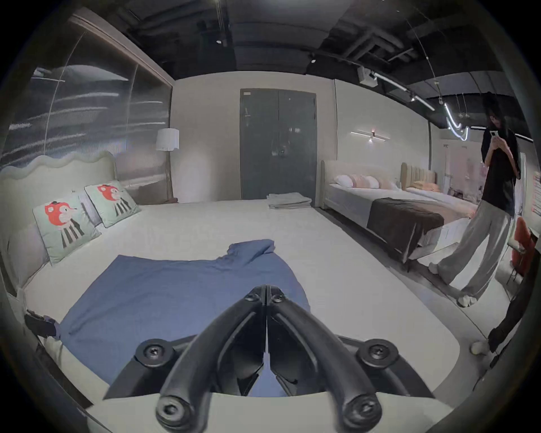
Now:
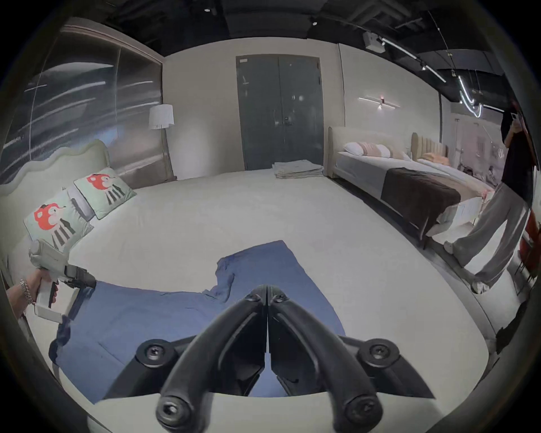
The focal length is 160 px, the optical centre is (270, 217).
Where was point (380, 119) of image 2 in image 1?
[370, 152]
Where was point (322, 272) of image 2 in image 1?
[300, 278]
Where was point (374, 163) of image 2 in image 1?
[361, 194]
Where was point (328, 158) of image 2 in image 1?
[320, 190]
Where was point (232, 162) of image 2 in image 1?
[230, 191]
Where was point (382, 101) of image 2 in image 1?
[373, 134]
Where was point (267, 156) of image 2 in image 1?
[262, 187]
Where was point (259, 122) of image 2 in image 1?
[257, 153]
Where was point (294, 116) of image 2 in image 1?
[289, 149]
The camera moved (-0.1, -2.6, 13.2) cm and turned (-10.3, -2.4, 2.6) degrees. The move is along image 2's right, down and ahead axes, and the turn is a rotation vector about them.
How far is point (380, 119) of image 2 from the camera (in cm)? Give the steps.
Match in image 1: (370, 152)
Lens distortion: too large to triangulate
Depth by eye ≈ 235.5 cm
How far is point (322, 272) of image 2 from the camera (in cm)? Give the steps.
Match in image 1: (300, 278)
Lens distortion: small
Corrected for the turn = (300, 278) rotated by (10.3, 2.4, -2.6) degrees = (307, 246)
Parallax in y = 246 - 272 = -26 px
Pixels from centre = 246 - 217 = 29 px
Depth = (focal length × move down - pixels from centre × move ahead) / parallax = (160 × (-2.6) - 29 × 13.2) / (-26) = (-416 - 382.8) / (-26) = -798.8 / (-26) = 30.7 cm
